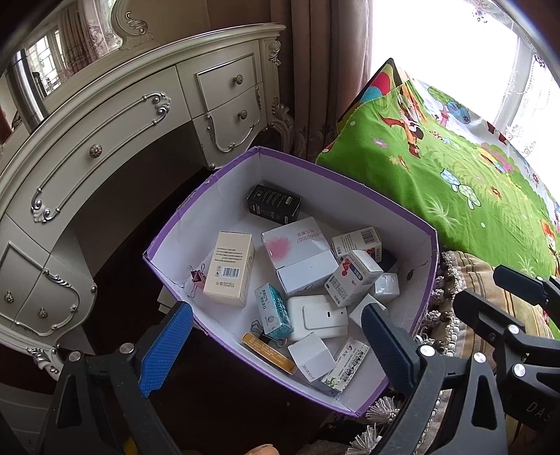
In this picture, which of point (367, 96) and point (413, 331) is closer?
point (413, 331)

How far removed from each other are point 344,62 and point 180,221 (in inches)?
24.43

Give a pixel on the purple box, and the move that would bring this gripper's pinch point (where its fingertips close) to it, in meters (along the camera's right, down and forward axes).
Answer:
(196, 210), offset (-0.113, -0.079, 0.159)

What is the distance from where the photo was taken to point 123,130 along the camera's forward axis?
30.6 cm

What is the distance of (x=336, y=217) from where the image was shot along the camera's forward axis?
0.342 m

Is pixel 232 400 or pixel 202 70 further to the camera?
pixel 232 400

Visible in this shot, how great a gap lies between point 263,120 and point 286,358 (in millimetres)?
677

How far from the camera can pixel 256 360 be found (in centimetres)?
23.2

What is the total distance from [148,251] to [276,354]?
0.661 feet

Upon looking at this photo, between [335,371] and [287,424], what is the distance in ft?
2.120

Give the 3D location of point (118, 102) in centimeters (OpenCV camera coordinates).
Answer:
(-29.7, -26.2, 26.0)

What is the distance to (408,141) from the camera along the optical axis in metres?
0.330

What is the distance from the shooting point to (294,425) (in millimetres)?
596

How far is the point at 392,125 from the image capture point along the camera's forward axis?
0.322 metres

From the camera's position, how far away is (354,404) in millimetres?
162

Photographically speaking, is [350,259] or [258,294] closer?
[350,259]

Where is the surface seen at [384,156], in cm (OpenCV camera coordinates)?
(15.6, -12.4, 26.7)

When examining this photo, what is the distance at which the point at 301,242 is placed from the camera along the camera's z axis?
31.6 cm
